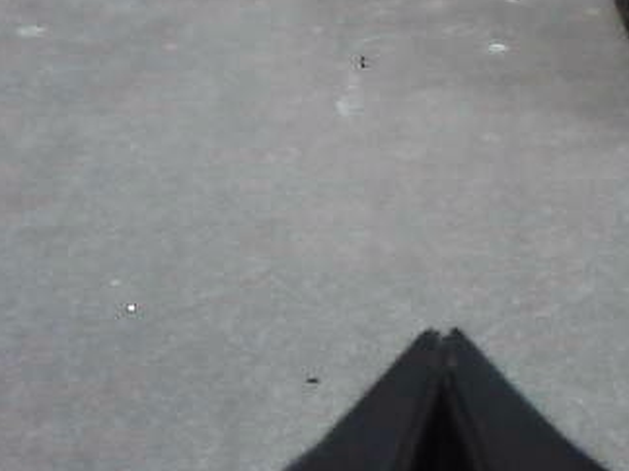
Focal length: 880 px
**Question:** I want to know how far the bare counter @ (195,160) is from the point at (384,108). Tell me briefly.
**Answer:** Around 9.7 centimeters, point to point.

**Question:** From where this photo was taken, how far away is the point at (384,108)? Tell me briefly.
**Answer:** Maybe 44.3 centimeters.

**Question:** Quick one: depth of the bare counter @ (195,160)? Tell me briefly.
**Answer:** Roughly 42.0 centimeters from the viewpoint.

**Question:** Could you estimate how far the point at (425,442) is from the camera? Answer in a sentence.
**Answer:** I'd say 10.4 centimeters.

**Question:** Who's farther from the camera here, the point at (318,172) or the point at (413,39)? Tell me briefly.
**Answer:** Looks like the point at (413,39).

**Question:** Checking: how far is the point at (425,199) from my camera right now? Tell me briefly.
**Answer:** 37.3 centimeters, roughly.

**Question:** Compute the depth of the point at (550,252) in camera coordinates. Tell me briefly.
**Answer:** 33.4 centimeters, roughly.

